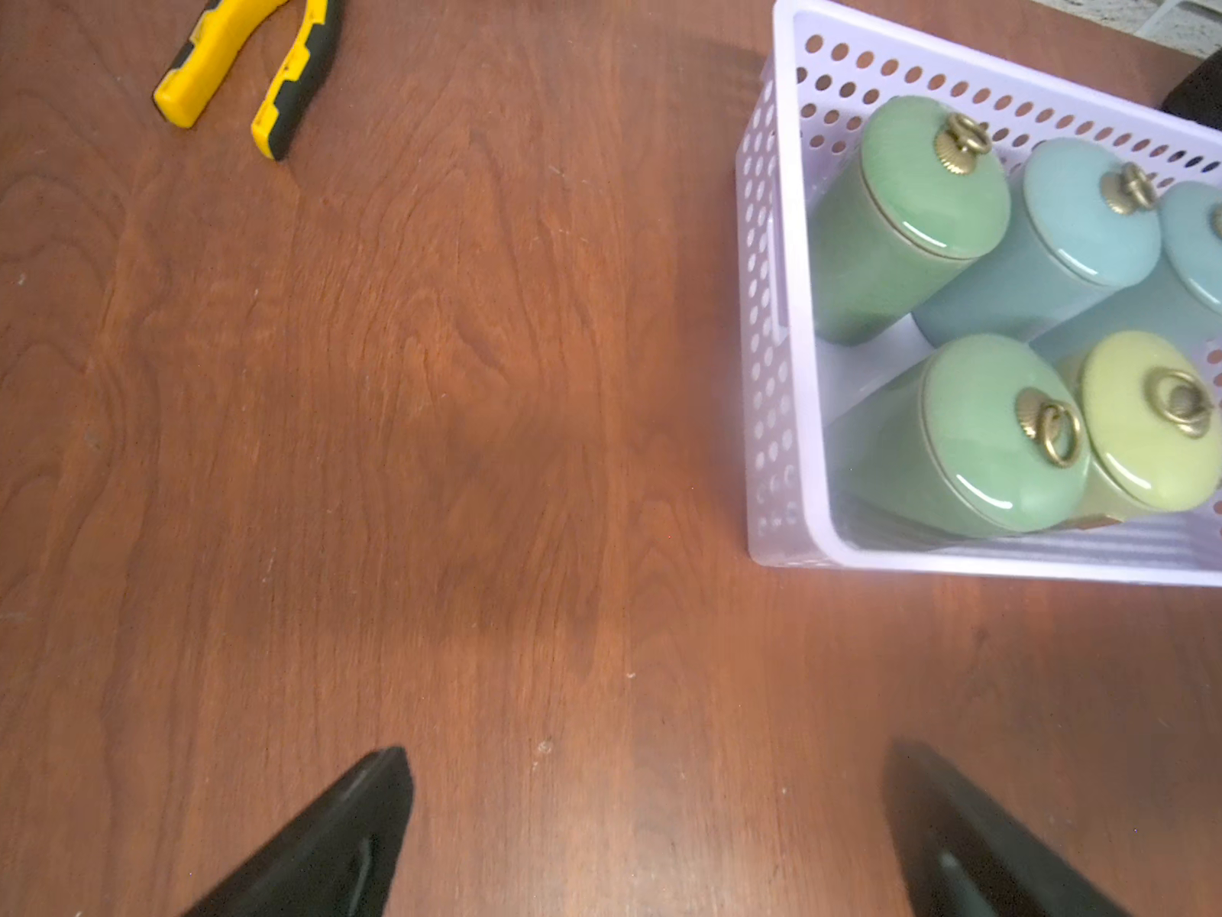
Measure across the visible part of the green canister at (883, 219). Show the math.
Actual size ≈ 7.1 cm
Edges: (830, 186), (963, 270)
Size in pixels = √((963 − 830)² + (270 − 186)²) = 157 px
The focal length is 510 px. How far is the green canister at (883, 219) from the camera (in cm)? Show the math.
Depth = focal length × actual size ÷ size in pixels = 510 × 7.1 ÷ 157 = 23.1 cm
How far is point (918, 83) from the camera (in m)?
0.28
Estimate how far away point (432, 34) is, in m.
0.29
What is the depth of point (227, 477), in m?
0.21
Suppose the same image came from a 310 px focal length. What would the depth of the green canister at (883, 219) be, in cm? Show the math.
Depth = focal length × actual size ÷ size in pixels = 310 × 7.1 ÷ 157 = 14.0 cm
